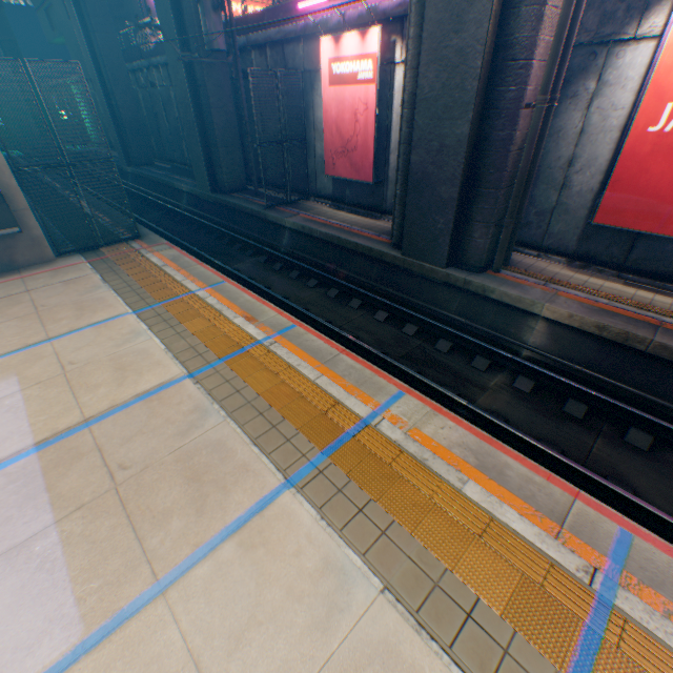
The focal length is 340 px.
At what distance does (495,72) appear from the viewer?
704 cm

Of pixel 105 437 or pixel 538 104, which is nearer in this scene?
pixel 105 437

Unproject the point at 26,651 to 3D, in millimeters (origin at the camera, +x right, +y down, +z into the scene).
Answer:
(-2698, 2744, 2932)

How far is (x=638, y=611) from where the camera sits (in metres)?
3.11

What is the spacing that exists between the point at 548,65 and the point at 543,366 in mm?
6295

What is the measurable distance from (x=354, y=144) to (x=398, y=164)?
315cm

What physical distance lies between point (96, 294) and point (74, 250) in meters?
3.65

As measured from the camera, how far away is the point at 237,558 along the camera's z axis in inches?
138

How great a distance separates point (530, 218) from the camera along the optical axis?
9.78 metres

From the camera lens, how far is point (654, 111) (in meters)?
6.78

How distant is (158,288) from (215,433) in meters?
5.50

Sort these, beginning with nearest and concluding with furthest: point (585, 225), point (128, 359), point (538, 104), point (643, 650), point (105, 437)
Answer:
point (643, 650) < point (105, 437) < point (128, 359) < point (538, 104) < point (585, 225)

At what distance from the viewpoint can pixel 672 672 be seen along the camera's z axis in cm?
277

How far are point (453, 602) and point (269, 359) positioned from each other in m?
4.39

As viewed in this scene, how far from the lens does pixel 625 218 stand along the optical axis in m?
7.76

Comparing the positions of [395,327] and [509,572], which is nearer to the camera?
[509,572]

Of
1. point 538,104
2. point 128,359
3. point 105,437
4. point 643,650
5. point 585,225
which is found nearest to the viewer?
point 643,650

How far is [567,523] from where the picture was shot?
378 cm

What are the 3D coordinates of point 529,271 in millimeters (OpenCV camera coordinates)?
(5242, -1757, 9141)

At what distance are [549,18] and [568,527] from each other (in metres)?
8.83

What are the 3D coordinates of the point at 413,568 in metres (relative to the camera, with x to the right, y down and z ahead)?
(0.79, 2.36, 3.43)

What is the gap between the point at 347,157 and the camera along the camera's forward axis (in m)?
12.8
